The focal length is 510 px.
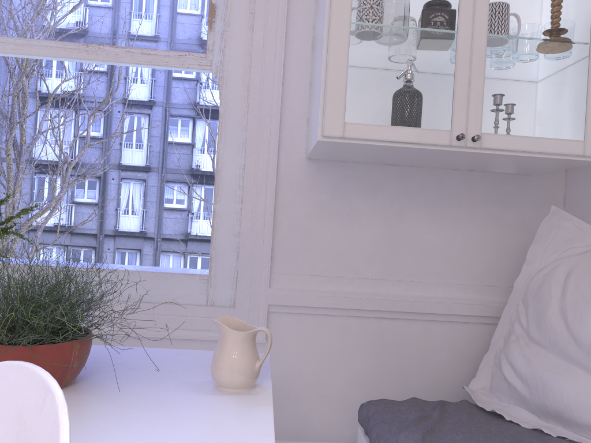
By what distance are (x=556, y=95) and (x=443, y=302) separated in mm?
764

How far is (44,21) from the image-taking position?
6.17 ft

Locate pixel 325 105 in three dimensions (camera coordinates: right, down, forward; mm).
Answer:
(81, -316, 1395)

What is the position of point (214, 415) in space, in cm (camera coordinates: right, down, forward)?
(-16, 38, 99)

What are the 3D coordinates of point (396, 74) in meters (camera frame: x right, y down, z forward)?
(0.28, -0.41, 1.41)

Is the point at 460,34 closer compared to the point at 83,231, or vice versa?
the point at 460,34

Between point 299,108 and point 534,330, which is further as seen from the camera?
point 299,108

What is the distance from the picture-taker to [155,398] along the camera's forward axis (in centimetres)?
107

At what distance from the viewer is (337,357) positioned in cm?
179

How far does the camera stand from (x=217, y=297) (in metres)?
1.80

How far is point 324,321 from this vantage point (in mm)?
1791

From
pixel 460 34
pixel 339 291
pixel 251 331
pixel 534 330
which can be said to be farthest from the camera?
pixel 339 291

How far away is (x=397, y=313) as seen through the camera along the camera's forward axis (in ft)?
5.88

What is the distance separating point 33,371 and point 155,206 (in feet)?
15.4

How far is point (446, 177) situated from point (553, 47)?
0.54 m

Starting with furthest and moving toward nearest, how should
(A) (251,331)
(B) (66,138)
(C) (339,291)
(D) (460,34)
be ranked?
1. (B) (66,138)
2. (C) (339,291)
3. (D) (460,34)
4. (A) (251,331)

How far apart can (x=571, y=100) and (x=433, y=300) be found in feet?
2.52

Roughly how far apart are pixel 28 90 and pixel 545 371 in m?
3.27

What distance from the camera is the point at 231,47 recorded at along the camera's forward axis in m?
1.81

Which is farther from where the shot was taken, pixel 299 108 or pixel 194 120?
pixel 194 120

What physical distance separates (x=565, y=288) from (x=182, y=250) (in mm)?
4043

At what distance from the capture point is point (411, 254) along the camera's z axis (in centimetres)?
181

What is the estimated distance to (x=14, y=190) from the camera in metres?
3.40
